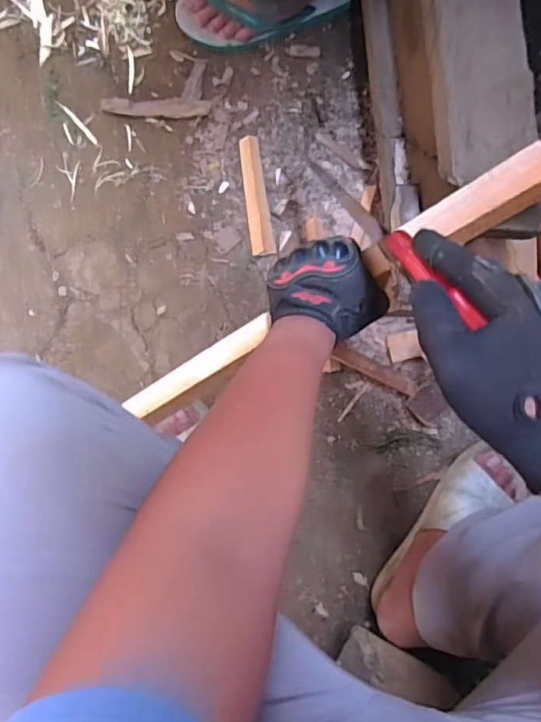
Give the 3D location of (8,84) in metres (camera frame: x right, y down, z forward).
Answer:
(-0.418, -0.441, 0.846)

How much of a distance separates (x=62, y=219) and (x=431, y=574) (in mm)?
724

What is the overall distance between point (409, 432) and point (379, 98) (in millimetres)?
452

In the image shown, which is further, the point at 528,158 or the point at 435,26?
the point at 435,26

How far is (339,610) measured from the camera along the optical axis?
0.75 metres

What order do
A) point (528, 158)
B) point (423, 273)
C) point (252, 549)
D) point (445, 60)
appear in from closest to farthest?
1. point (252, 549)
2. point (423, 273)
3. point (528, 158)
4. point (445, 60)

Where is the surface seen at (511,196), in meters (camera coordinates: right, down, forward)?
(0.227, -0.154, 0.504)

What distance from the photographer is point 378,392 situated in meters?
0.77

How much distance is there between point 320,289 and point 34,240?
0.56m

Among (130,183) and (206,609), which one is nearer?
(206,609)

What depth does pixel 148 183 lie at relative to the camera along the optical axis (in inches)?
32.50

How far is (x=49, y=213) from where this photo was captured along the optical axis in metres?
0.84

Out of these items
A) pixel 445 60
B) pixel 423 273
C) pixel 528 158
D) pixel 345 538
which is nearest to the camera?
pixel 423 273

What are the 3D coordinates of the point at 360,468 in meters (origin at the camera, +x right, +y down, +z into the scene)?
(0.128, 0.153, 0.762)

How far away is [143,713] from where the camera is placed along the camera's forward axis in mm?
208

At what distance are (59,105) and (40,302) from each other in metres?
0.31

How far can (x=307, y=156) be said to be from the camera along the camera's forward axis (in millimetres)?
802

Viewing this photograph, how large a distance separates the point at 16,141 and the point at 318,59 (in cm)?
49.5

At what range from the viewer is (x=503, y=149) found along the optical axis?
0.56 m

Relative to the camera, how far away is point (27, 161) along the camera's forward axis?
84.8 centimetres

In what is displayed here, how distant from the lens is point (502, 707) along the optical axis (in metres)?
0.41

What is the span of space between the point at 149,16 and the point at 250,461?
783 millimetres

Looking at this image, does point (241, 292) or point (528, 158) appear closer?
point (528, 158)
